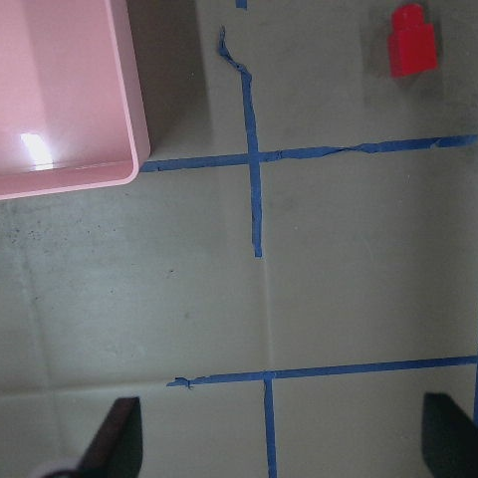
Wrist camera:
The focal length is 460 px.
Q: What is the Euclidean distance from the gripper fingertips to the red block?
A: Approx. 14.1 inches
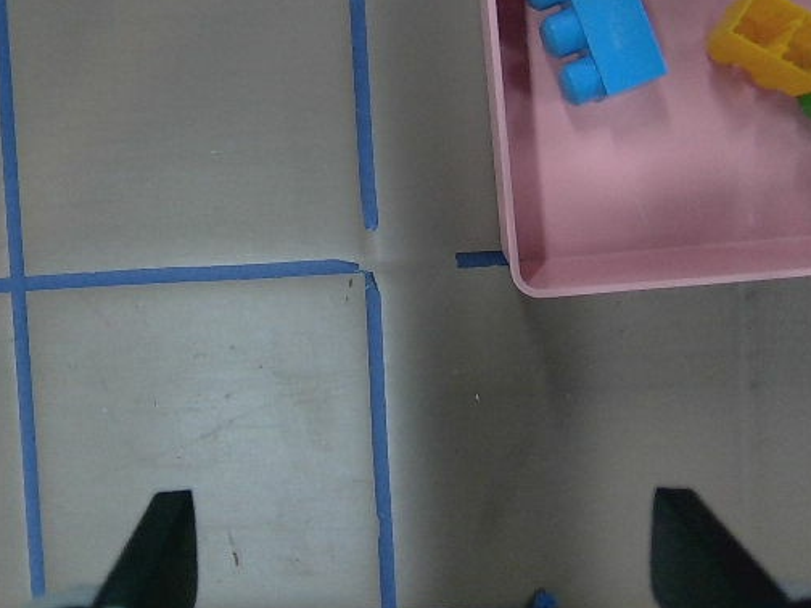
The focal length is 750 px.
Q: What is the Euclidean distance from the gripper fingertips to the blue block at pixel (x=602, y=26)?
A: Approx. 14.2 inches
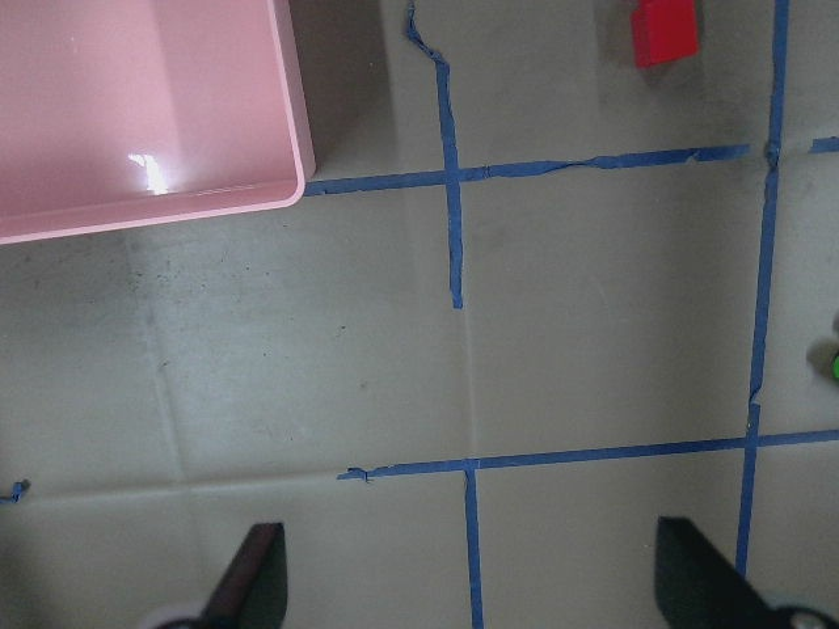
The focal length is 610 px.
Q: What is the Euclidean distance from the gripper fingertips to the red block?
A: Approx. 14.5 inches
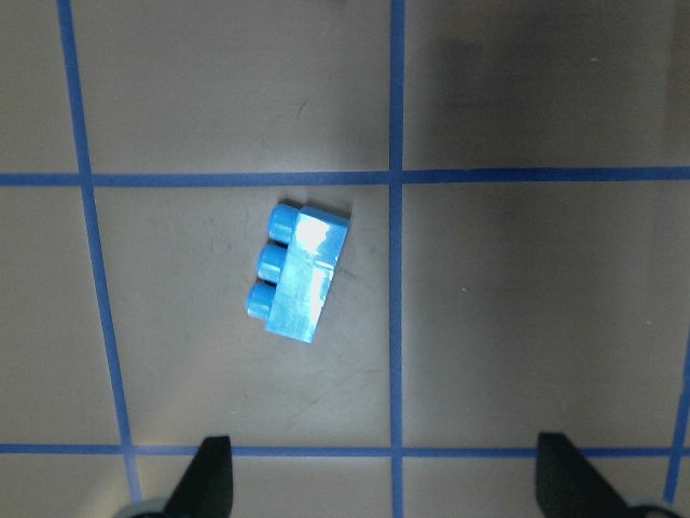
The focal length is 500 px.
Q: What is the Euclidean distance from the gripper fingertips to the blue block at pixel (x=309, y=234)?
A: Approx. 8.7 inches
